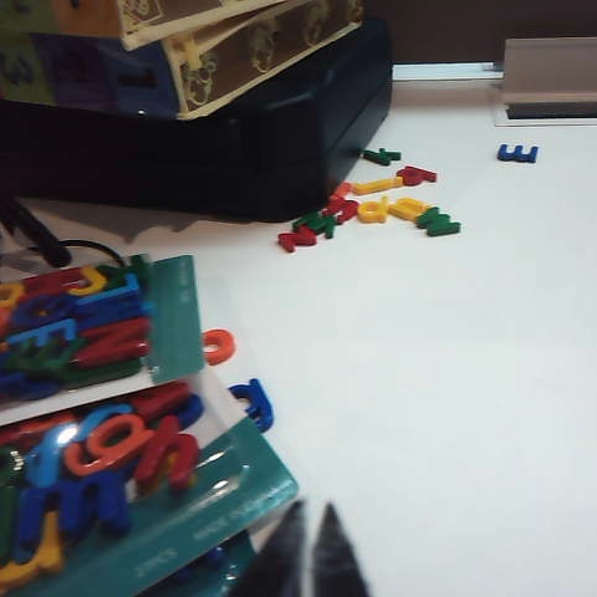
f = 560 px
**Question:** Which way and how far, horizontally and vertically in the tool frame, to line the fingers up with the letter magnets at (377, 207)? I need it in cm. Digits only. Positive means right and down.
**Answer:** 1.3, 6.7

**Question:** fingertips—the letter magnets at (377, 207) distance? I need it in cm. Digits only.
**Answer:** 35.4

